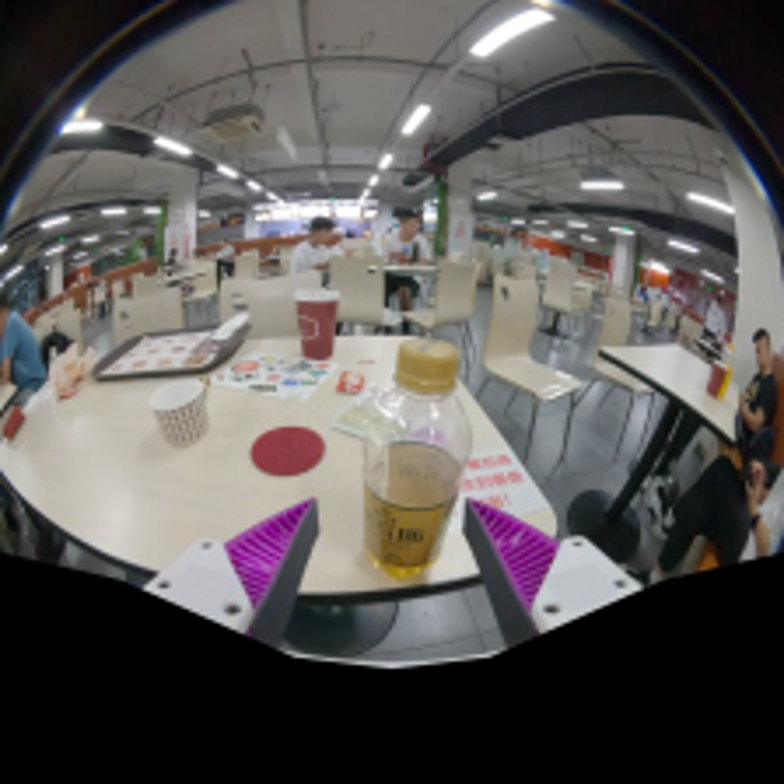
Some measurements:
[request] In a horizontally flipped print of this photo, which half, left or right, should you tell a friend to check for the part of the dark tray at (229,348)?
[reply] right
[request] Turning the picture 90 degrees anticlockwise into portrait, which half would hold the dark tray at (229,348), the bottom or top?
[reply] bottom
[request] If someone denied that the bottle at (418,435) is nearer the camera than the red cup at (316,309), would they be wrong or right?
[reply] wrong
